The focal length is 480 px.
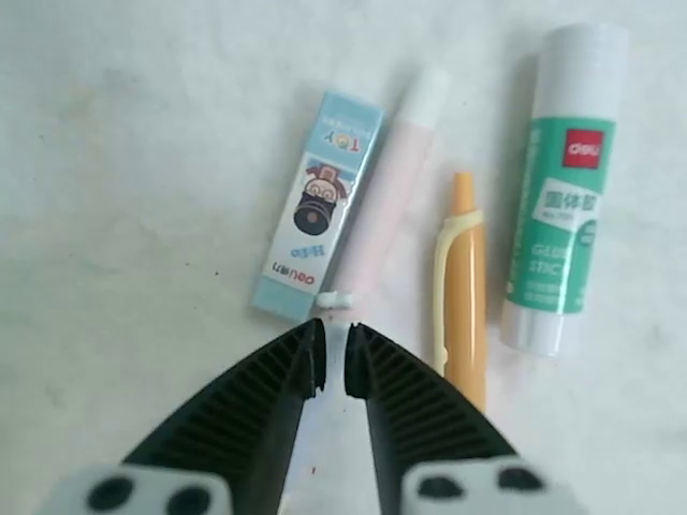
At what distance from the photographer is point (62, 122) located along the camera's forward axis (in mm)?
136

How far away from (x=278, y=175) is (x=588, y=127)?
0.080 metres

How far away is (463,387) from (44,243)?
13.0 cm

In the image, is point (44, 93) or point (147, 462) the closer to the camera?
point (147, 462)

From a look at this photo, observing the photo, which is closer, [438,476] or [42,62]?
[438,476]

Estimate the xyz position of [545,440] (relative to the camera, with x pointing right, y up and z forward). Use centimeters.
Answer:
(5.9, -5.6, 15.0)

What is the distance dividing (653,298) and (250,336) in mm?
118

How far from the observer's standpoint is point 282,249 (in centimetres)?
12.7

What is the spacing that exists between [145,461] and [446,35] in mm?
118

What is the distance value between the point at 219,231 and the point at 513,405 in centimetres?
10.3

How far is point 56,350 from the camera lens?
0.496 feet

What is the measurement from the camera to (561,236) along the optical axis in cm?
12.1

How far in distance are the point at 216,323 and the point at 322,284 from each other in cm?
3.6

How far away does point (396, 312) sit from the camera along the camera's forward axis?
14.4cm

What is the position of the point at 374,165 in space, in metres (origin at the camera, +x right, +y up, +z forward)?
(0.005, 0.025, 0.133)

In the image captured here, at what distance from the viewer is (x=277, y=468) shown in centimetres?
9.6

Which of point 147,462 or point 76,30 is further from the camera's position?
point 76,30

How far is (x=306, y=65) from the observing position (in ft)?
0.427

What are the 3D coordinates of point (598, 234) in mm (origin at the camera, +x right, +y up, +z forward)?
(68, 7, 136)

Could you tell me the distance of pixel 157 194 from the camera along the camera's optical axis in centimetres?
13.9

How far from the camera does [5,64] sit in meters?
0.133
